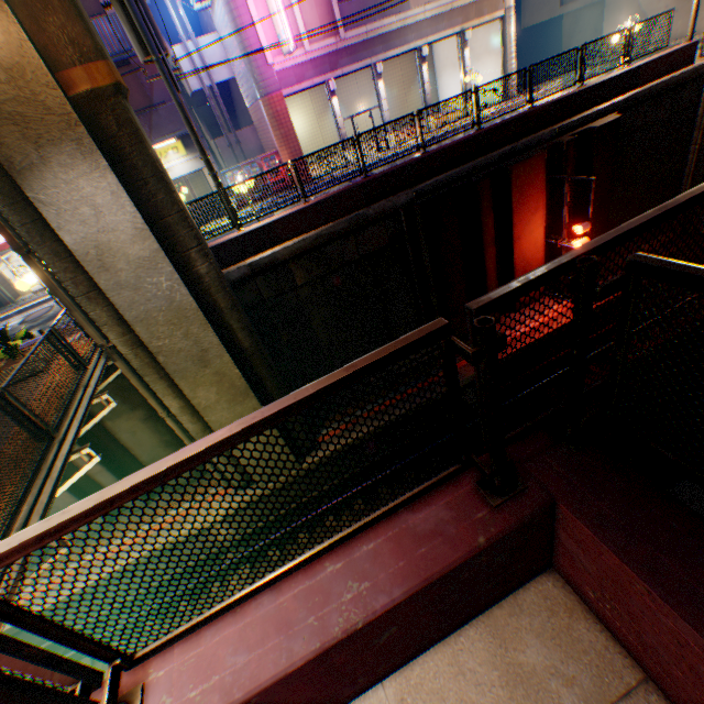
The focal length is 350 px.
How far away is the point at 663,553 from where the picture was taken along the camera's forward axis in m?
1.75

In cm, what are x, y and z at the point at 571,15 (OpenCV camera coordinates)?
(1892, -2897, 3034)

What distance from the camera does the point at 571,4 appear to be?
85.5 feet

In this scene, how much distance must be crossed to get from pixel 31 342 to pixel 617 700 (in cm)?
1609

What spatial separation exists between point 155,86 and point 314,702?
21.3m

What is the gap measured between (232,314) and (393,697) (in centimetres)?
841

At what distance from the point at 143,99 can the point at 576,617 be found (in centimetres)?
2283

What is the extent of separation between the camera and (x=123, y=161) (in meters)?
7.02

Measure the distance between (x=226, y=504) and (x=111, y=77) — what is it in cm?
1151

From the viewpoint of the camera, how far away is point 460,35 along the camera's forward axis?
20.2 metres

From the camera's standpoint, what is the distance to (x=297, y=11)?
16656 millimetres

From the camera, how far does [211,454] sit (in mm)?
1540

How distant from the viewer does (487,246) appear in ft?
43.2

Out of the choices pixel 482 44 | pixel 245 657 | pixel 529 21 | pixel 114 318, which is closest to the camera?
pixel 245 657

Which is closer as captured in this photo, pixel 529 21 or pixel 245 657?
pixel 245 657

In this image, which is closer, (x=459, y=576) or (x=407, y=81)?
(x=459, y=576)

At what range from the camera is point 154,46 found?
8.66 m

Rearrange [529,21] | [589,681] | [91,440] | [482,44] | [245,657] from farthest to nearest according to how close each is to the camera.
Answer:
[529,21] → [482,44] → [91,440] → [589,681] → [245,657]

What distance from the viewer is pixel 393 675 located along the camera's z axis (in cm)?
242

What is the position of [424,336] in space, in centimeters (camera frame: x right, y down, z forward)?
(34, -8, 168)

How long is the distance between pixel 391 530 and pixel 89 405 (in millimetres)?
8330

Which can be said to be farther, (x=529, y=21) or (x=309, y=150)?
(x=529, y=21)

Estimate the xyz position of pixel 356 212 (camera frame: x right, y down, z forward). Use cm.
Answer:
(16, -464, 1173)
